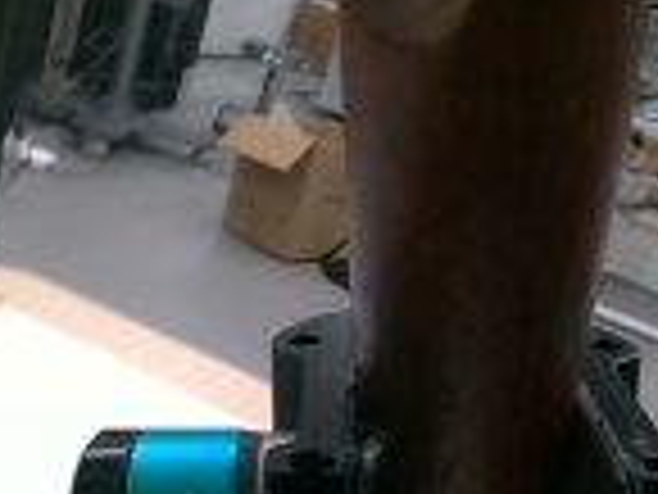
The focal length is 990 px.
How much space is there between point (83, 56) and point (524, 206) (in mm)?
3674

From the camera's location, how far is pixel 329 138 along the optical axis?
2.893m

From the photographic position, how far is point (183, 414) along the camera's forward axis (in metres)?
0.580

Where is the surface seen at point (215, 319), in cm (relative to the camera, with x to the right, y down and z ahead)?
(-28.0, 18.4, 244.9)

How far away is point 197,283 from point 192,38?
59.49 inches

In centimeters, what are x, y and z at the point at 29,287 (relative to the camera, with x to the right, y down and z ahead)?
(-21.3, 3.0, 70.9)

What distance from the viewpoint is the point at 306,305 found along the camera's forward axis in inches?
107.25

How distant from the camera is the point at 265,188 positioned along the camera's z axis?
2920mm

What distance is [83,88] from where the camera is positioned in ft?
11.800

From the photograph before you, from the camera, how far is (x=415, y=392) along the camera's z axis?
83 mm

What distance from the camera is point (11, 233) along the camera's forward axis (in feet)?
8.496

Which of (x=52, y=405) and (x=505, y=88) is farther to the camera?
(x=52, y=405)

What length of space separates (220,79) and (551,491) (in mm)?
4165

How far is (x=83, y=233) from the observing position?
107.63 inches

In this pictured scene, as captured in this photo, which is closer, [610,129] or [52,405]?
[610,129]

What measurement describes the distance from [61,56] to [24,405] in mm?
3198
